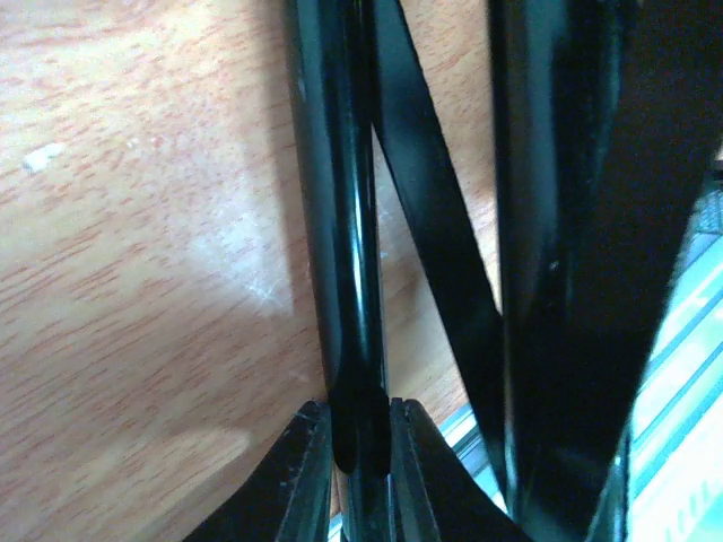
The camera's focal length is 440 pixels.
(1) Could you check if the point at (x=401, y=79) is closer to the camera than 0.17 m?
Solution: yes
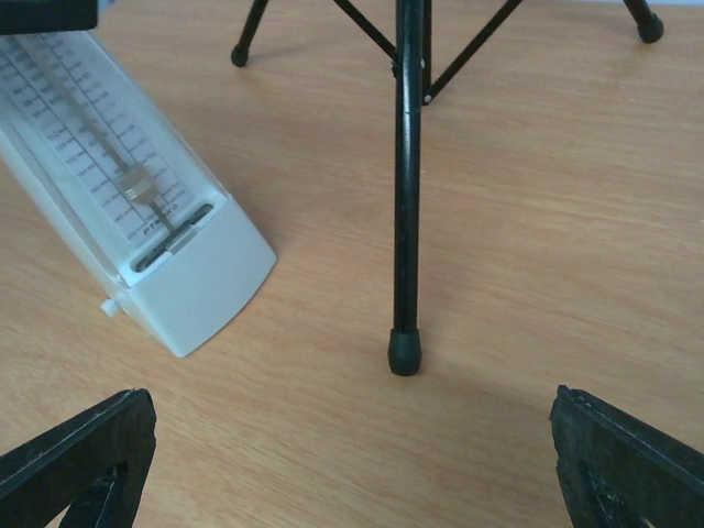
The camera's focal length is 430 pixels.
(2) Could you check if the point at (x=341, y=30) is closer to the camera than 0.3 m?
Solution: no
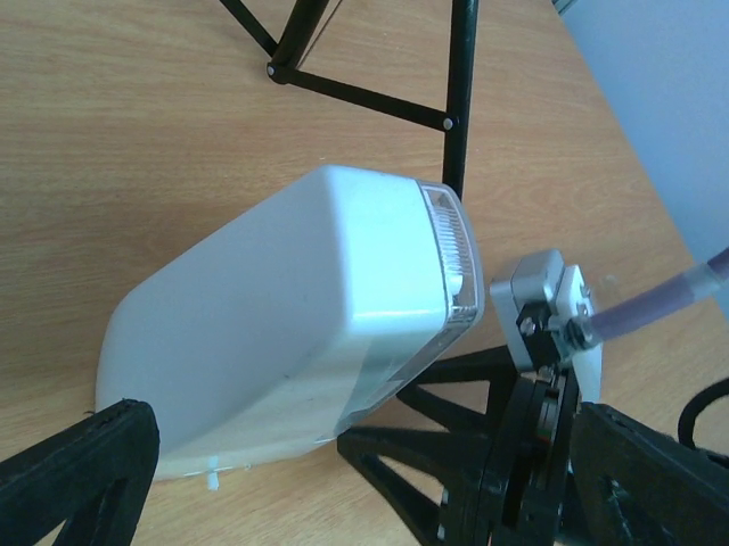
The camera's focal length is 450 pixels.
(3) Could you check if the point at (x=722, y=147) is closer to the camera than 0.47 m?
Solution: no
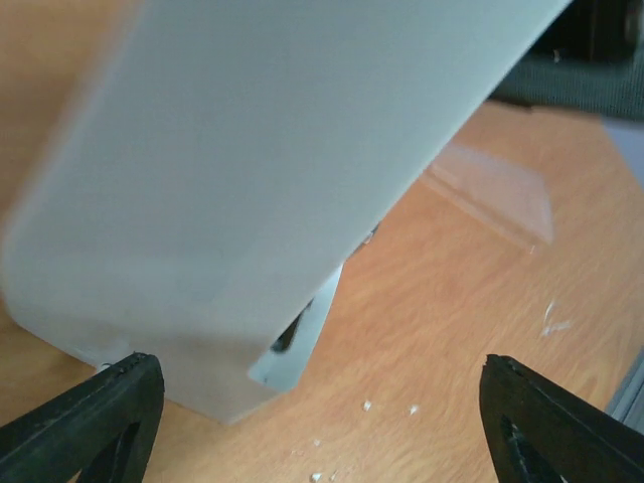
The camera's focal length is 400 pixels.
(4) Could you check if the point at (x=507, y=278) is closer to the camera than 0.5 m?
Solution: yes
